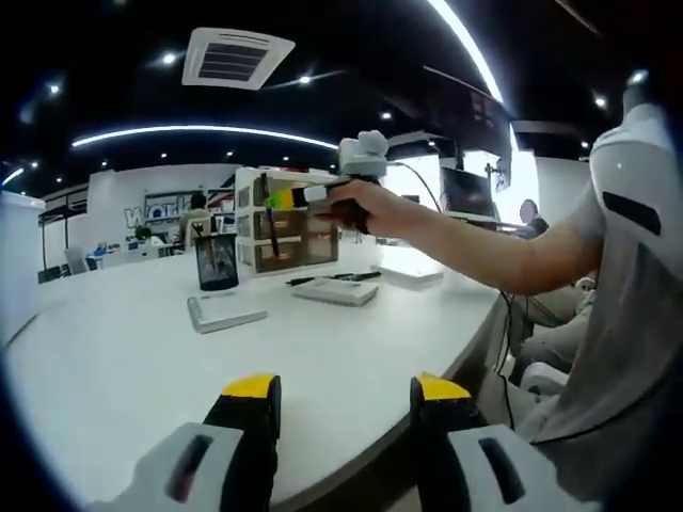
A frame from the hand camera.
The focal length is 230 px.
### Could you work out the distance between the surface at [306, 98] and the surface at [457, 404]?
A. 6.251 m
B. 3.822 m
B

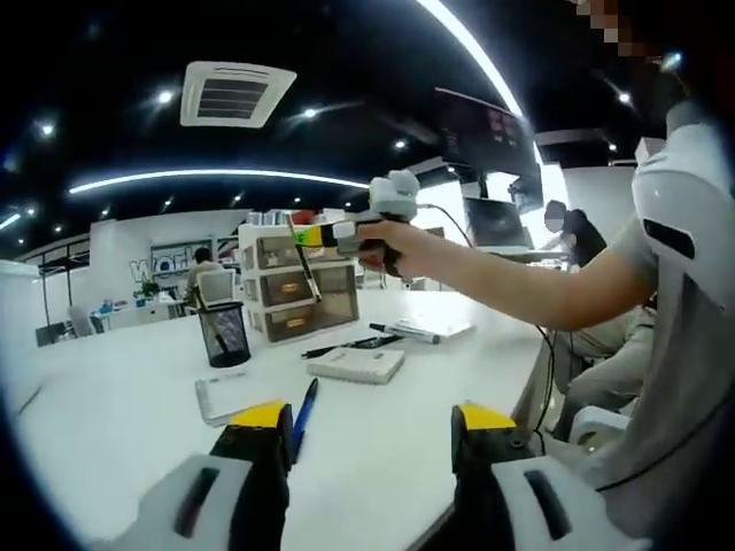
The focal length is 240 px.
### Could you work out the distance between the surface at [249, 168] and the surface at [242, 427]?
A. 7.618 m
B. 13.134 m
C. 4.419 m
C

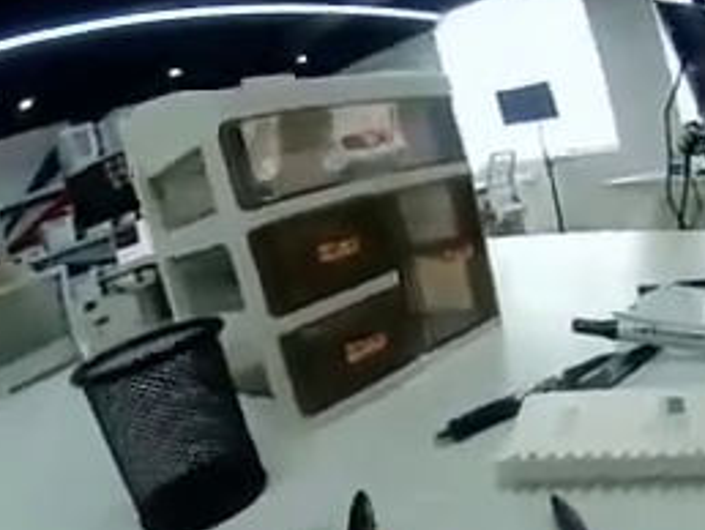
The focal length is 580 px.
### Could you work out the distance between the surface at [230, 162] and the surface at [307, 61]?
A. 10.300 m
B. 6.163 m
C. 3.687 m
B

